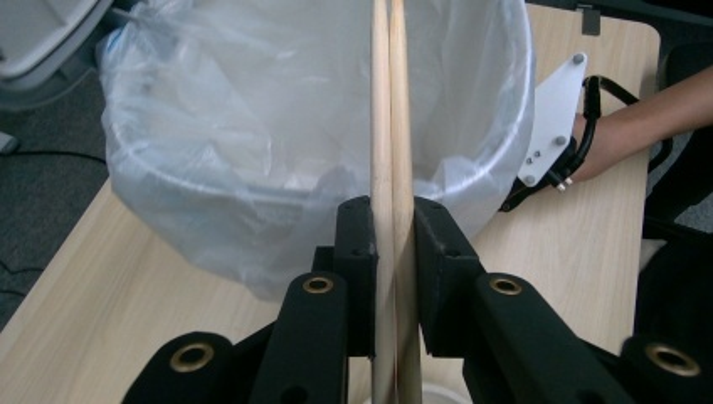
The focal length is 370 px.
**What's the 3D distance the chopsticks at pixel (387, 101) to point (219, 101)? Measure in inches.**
~6.8 inches

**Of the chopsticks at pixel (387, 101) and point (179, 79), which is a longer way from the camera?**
point (179, 79)

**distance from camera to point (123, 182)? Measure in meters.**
~0.168 meters

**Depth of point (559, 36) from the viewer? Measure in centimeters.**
~48.2 centimeters

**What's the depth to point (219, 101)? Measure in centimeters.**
~24.7 centimeters

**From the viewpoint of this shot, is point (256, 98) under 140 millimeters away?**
nope

